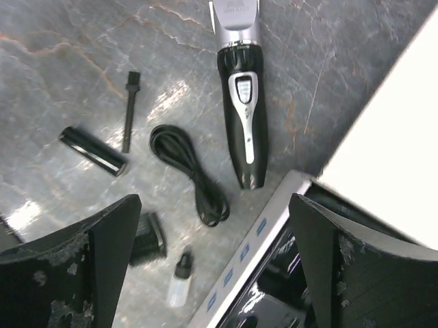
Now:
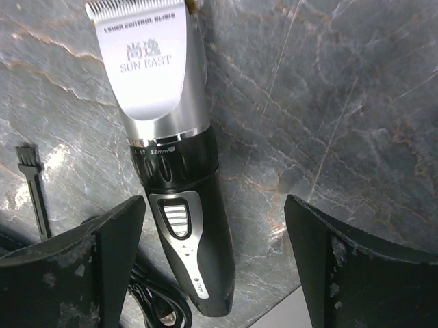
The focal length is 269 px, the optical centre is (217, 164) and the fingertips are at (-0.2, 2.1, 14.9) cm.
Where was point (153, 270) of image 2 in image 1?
[202, 172]
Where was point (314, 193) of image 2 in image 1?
[313, 106]
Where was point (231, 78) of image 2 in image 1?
[268, 36]
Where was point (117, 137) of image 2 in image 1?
[197, 68]
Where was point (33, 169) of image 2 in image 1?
[135, 88]
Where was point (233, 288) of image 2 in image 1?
[265, 170]
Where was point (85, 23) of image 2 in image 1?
[193, 3]
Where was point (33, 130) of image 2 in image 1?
[143, 62]
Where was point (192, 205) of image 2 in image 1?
[254, 82]
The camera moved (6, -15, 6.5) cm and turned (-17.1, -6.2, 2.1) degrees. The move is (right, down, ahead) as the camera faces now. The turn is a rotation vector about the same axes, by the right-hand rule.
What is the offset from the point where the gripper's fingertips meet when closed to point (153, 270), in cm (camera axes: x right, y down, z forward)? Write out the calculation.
In image 1: (202, 172)
Lens distortion: small
Without the rotation = (202, 172) rotated by (17.1, 6.2, -2.1) degrees = (230, 90)
Disparity in y = 90 − 270 = -180 px
Pixels from centre = 90 − 164 = -74 px
Depth = (focal length × move down − pixels from centre × move ahead) ÷ disparity = (269 × (-15) − (-74) × 6.5) ÷ (-180) = (-4035 − (-481)) ÷ (-180) = -3554 ÷ (-180) = 19.7 cm
Right of the camera = (x − centre x) × depth ÷ focal length = (153 − 217) × 19.7 ÷ 269 = -4.7 cm
Down from the camera = (y − centre y) × depth ÷ focal length = (270 − 164) × 19.7 ÷ 269 = 7.8 cm
Offset = (right, down, depth) − fingertips = (-4.7, 7.8, 19.7) − (-0.2, 2.1, 14.9) = (-4.5, 5.7, 4.8) cm
Between the fingers? no
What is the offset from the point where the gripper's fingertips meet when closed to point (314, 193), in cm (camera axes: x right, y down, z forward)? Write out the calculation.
In image 1: (313, 106)
Lens distortion: small
Without the rotation = (313, 106) rotated by (17.1, 6.2, -2.1) degrees = (358, 3)
Disparity in y = 3 − 193 = -190 px
Pixels from centre = 3 − 164 = -161 px
Depth = (focal length × move down − pixels from centre × move ahead) ÷ disparity = (269 × (-15) − (-161) × 6.5) ÷ (-190) = (-4035 − (-1046.5)) ÷ (-190) = -2988.5 ÷ (-190) = 15.7 cm
Right of the camera = (x − centre x) × depth ÷ focal length = (314 − 217) × 15.7 ÷ 269 = 5.7 cm
Down from the camera = (y − centre y) × depth ÷ focal length = (193 − 164) × 15.7 ÷ 269 = 1.7 cm
Offset = (right, down, depth) − fingertips = (5.7, 1.7, 15.7) − (-0.2, 2.1, 14.9) = (5.9, -0.4, 0.8) cm
Between the fingers? no
